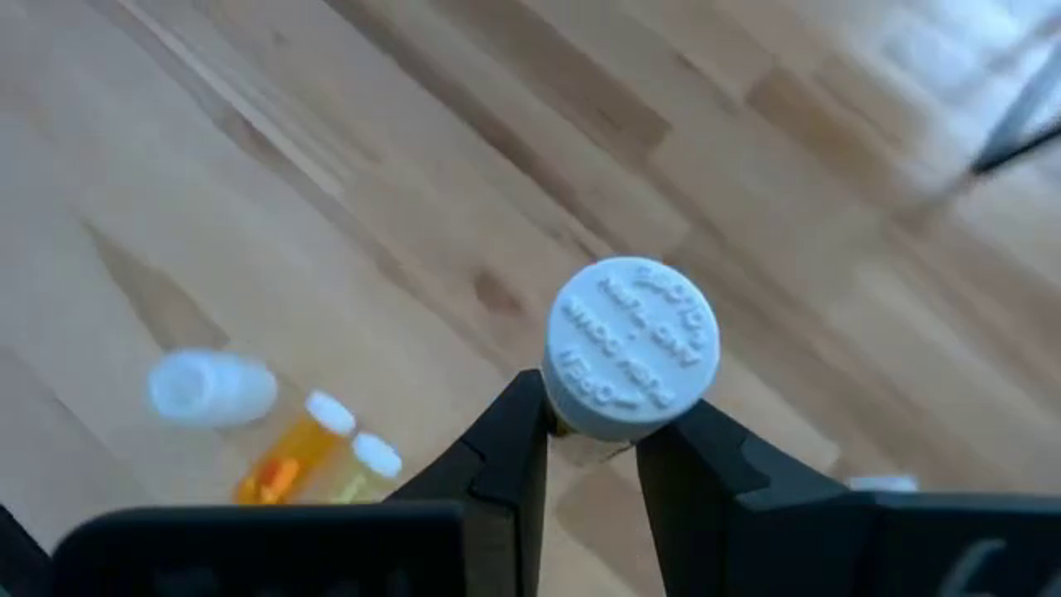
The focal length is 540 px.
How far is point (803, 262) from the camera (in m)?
0.316
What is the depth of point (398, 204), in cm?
31.4
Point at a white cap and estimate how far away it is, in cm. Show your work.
Pixel: (632, 330)
Endpoints: (546, 349), (718, 349)
Size in the image = 718 - 546 = 172 px
Physical size ≈ 2.2 cm
Depth = focal length * physical size / size in the image = 540 * 2.2 / 172 = 6.9 cm
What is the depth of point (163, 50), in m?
0.328
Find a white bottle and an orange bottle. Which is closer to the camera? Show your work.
White bottle: at (211, 388), depth ≈ 23.1 cm
Orange bottle: at (282, 471), depth ≈ 27.4 cm
Depths: 23.1 < 27.4
Answer: white bottle
